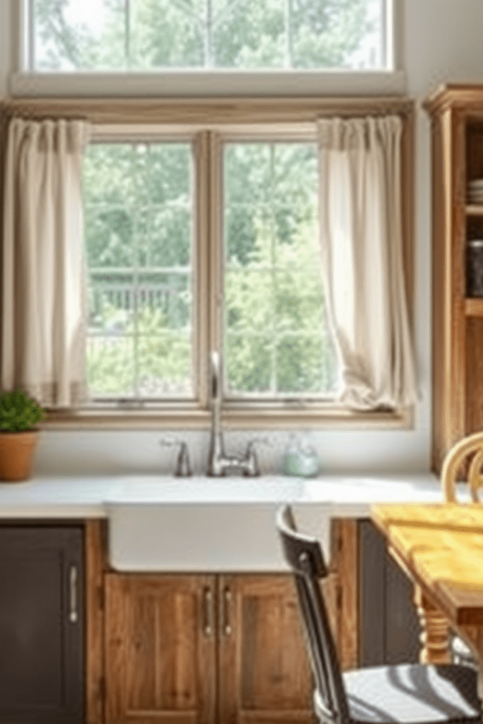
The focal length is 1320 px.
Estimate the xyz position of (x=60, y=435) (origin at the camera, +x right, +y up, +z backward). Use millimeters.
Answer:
(-663, -269, -4840)

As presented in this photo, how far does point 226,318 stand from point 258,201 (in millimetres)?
451

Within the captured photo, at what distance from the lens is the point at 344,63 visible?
489cm

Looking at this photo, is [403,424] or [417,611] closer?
[417,611]

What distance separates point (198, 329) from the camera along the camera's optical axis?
4.87m

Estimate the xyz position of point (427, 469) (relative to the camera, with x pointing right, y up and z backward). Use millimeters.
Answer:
(677, -390, -4857)

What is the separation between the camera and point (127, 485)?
453cm

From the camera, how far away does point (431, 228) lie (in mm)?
4815

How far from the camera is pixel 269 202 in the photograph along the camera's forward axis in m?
4.89

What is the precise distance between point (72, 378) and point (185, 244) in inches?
25.6

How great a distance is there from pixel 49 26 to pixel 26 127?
1.45 feet

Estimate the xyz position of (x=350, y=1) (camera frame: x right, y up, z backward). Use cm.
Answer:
(40, 134, -491)

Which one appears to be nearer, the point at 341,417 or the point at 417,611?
the point at 417,611

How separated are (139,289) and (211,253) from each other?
0.30 m

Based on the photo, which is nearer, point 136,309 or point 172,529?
point 172,529

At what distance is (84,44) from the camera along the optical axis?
192 inches

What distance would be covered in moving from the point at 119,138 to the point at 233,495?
1.42m

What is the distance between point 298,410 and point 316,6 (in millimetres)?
1500

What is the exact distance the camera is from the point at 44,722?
418cm

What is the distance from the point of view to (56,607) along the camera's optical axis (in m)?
4.16

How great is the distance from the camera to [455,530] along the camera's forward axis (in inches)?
130
